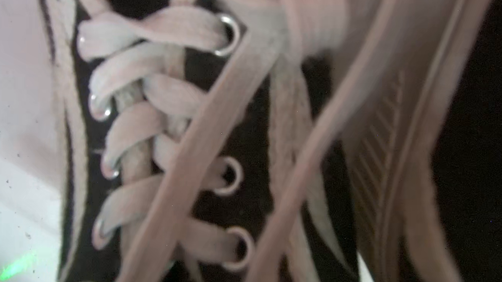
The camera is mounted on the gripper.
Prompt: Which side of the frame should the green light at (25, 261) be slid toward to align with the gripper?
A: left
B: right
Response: B

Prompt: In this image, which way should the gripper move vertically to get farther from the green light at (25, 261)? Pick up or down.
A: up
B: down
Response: A

